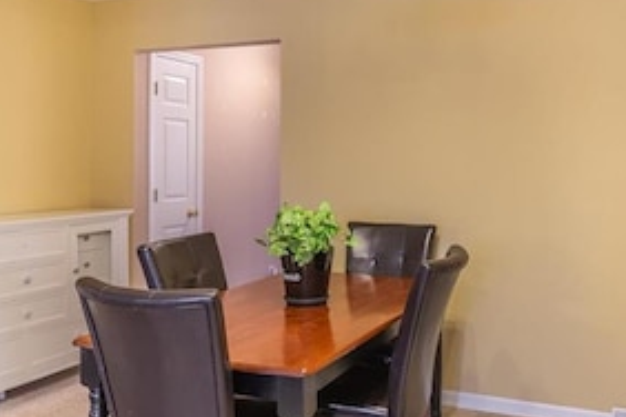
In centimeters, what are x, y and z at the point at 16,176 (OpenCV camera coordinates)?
(-182, -22, 432)

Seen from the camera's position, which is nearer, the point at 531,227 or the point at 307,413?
the point at 307,413

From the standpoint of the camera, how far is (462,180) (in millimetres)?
3578

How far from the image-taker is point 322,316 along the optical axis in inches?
98.9

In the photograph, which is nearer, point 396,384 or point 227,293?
point 396,384

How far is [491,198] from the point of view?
3.51 m

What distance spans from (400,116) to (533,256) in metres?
1.06

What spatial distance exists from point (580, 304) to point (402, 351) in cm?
148

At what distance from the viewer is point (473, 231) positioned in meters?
3.57

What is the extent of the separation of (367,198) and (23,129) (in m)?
2.23

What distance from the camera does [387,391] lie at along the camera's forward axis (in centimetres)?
243

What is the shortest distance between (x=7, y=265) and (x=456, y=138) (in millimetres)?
2506

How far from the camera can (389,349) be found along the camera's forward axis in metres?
2.90

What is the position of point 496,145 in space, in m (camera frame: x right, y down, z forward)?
(0.99, -0.34, 3.47)

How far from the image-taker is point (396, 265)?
342 cm

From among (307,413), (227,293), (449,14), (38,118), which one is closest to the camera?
(307,413)

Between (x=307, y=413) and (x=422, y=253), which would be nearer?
(x=307, y=413)

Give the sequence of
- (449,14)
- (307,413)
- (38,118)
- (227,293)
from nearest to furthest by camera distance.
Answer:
(307,413) → (227,293) → (449,14) → (38,118)

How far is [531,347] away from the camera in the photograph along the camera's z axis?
3.47 m

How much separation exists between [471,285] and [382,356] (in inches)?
37.4

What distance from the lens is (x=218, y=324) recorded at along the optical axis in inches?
71.4

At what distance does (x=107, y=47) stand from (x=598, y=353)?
370 centimetres

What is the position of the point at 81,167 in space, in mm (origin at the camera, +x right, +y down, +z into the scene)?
(-1586, -301, 4779)
